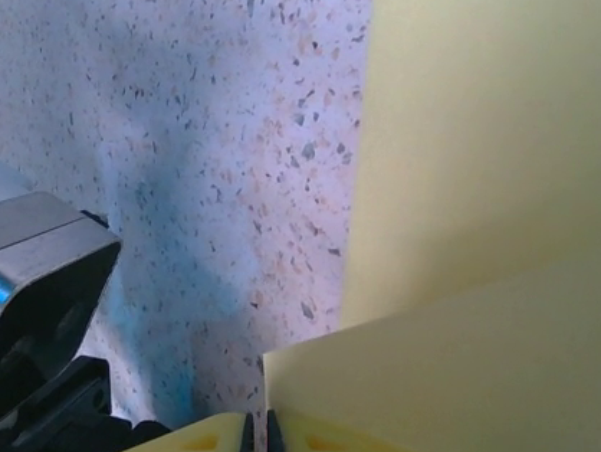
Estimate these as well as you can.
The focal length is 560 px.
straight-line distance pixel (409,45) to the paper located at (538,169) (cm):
3.1
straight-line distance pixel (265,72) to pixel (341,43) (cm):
2.4
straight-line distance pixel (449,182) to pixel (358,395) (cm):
3.5
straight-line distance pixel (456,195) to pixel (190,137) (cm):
8.7
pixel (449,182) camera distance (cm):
8.7
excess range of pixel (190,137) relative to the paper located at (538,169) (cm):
7.6
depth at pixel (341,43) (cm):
10.6
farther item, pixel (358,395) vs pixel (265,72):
pixel (265,72)
